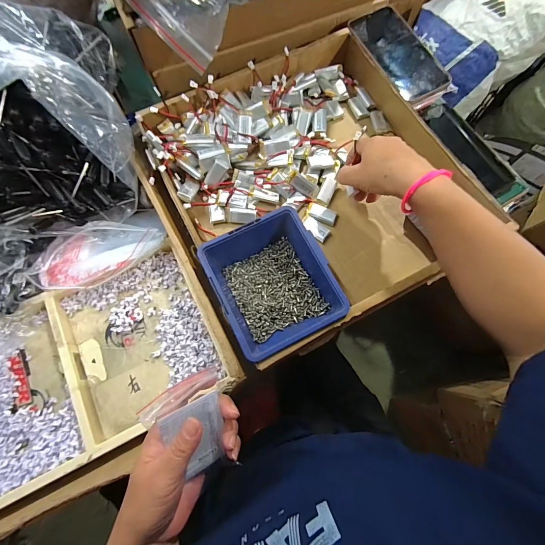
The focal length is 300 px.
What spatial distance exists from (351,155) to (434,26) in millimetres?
880

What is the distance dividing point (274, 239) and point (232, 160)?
0.13 meters

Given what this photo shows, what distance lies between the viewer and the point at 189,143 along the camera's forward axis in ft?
1.29

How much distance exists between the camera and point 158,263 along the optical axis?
382 millimetres

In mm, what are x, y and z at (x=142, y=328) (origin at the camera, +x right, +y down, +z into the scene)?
(-158, 68, 365)

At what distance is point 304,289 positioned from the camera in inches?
14.15

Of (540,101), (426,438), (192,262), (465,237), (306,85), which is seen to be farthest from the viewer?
(540,101)

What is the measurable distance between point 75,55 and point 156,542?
48.9 centimetres

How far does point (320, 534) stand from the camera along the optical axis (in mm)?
198

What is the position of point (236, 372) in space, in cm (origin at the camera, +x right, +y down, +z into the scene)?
(-3.7, 10.1, 30.7)

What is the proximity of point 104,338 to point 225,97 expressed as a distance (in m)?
0.36

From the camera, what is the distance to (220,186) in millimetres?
421

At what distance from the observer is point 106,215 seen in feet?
1.25

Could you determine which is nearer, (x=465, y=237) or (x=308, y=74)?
(x=465, y=237)

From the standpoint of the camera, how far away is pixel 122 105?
1.502 feet

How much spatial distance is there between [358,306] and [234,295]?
0.467ft

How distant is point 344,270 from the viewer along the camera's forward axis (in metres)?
0.39

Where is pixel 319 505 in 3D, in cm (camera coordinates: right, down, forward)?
(3.4, 16.9, 21.8)

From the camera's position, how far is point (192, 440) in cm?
23.0

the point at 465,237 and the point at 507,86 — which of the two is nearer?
the point at 465,237

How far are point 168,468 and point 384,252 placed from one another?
1.099 ft

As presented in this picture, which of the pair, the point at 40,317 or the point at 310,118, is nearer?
the point at 40,317

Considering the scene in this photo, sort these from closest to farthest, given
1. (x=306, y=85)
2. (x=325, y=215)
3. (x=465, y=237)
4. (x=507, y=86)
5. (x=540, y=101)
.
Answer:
(x=465, y=237)
(x=325, y=215)
(x=306, y=85)
(x=540, y=101)
(x=507, y=86)
